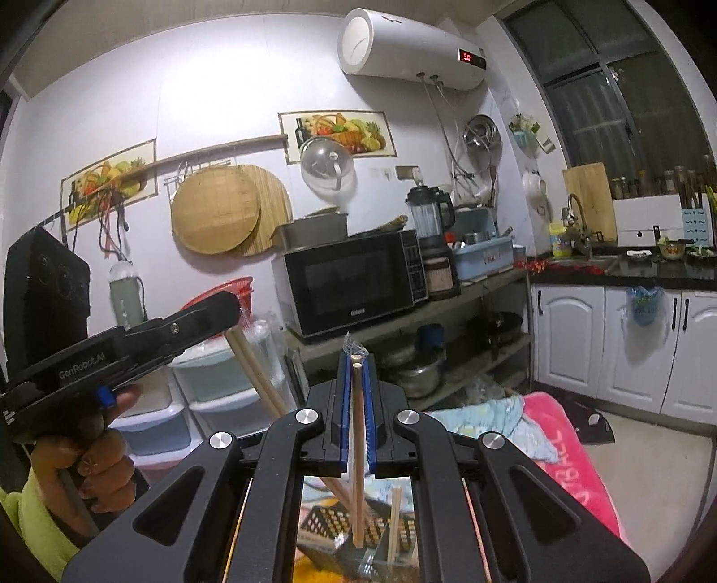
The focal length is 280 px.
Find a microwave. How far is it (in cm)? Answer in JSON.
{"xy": [353, 282], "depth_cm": 85.5}
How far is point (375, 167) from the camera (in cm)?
128.1
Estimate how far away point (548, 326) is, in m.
1.17
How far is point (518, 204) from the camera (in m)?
1.41
